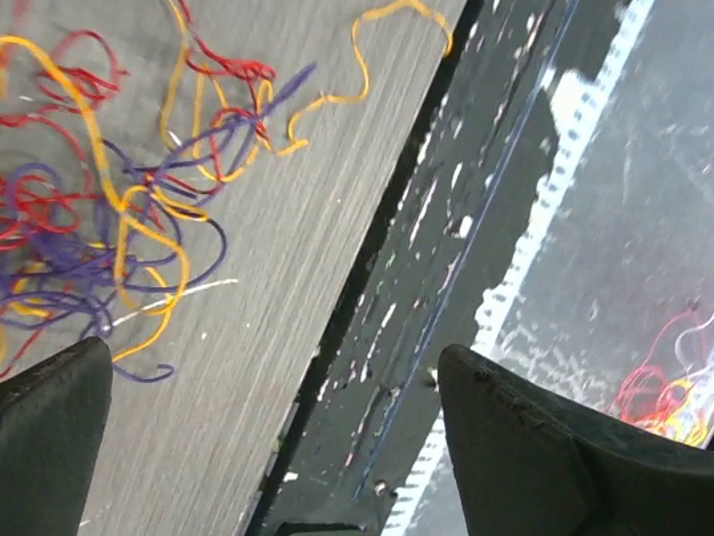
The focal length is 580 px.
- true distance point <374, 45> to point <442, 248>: 124 millimeters
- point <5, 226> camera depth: 201 millimeters
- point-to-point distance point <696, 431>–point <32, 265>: 701 millimeters
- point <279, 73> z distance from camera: 248 millimeters
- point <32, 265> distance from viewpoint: 211 millimeters
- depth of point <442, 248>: 344 millimeters
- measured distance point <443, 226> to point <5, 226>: 226 millimeters
